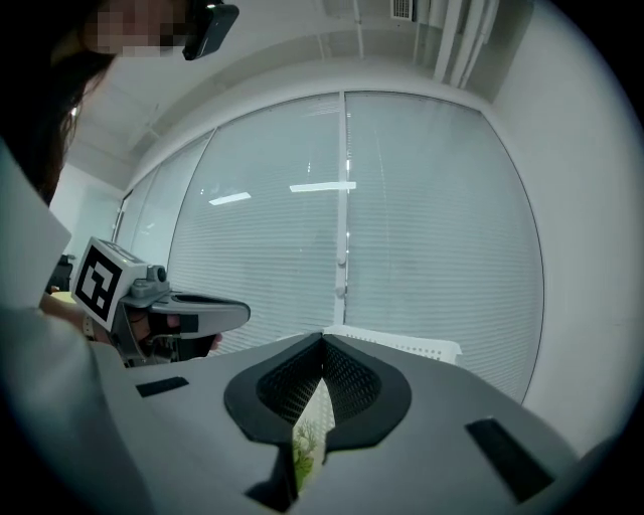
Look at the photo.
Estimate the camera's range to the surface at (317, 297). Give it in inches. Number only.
20.9
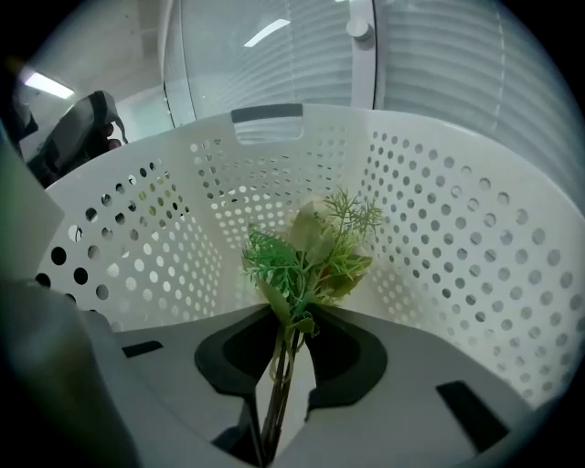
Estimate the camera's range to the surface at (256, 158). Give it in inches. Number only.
5.8
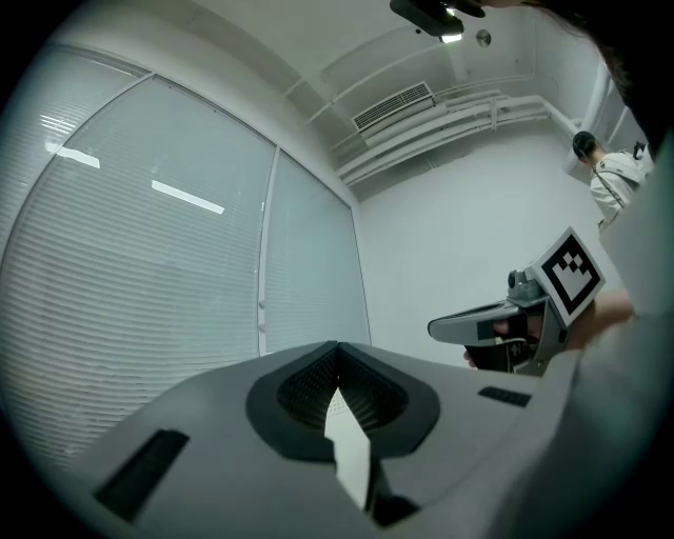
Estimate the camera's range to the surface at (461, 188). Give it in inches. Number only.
54.5
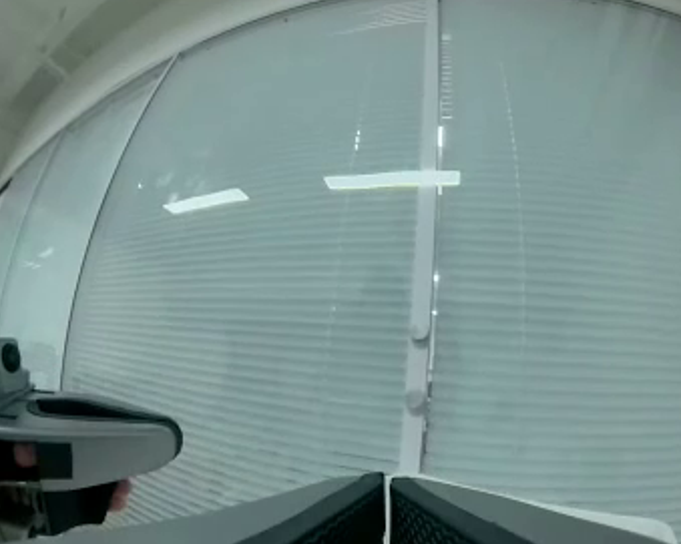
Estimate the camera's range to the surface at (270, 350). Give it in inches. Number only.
21.6
